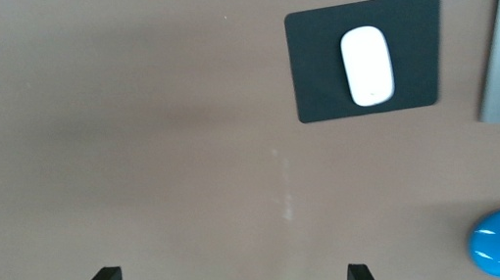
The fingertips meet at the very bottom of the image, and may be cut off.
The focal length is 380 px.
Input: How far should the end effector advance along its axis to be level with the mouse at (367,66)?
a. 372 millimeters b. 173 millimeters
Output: a
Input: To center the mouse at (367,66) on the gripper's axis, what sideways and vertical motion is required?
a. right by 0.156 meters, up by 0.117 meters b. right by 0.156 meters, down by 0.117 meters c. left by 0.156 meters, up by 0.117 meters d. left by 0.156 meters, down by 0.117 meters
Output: a
